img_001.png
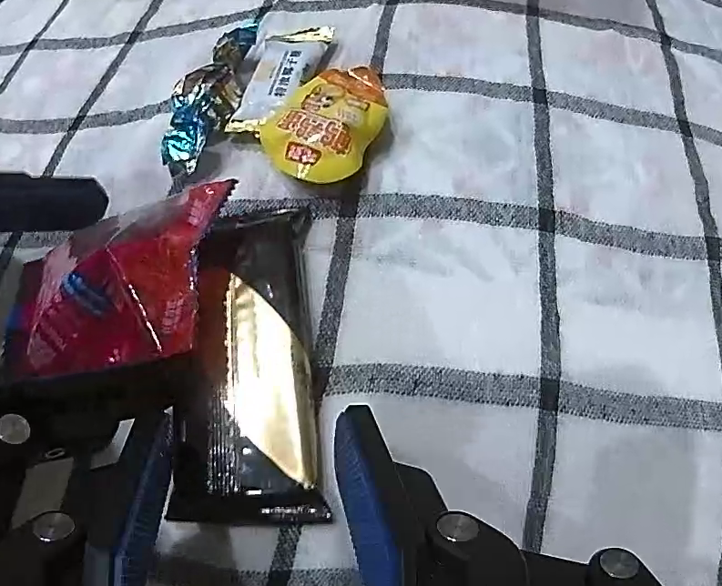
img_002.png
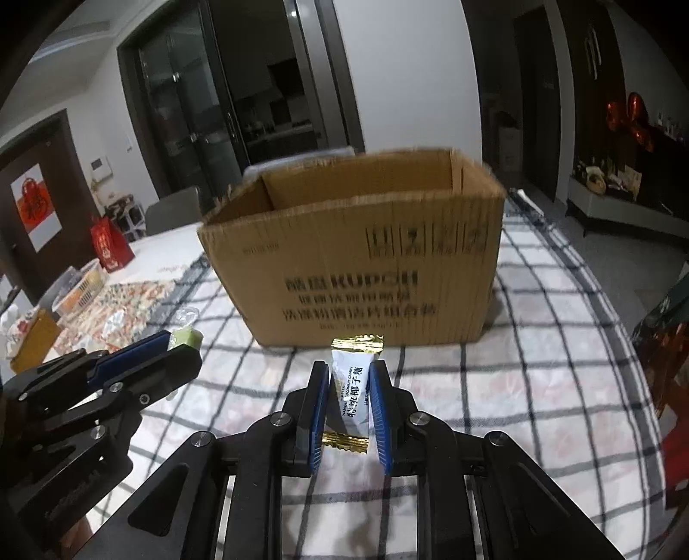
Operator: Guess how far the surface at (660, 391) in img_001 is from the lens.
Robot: The surface at (660, 391) in img_001 sits about 141 mm away.
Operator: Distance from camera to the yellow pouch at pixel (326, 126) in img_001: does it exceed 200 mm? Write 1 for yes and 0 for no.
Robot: 0
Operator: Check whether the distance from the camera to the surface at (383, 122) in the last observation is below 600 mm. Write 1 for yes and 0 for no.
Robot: 0
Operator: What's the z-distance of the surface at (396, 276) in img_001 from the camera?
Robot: About 159 mm.
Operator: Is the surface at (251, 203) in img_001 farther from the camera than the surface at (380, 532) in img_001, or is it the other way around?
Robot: The farther one is the surface at (251, 203) in img_001.
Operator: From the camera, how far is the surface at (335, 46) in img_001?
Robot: 201 mm, roughly.
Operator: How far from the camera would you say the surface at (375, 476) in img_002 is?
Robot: 165 mm, roughly.
